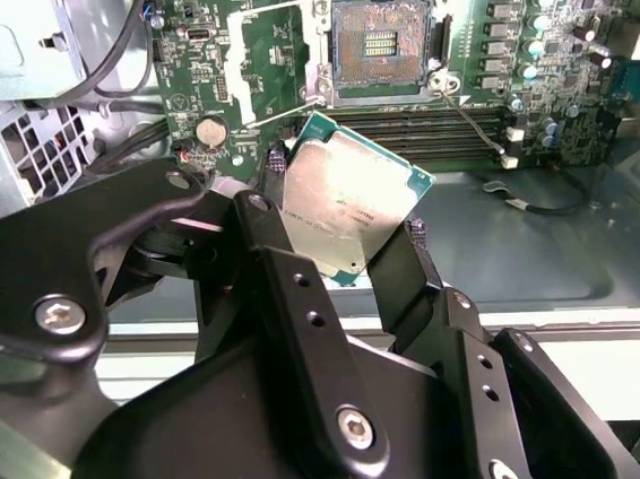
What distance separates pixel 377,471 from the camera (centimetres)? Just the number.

6.1

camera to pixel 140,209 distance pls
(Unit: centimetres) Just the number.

9.1

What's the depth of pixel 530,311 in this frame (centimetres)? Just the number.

21.2

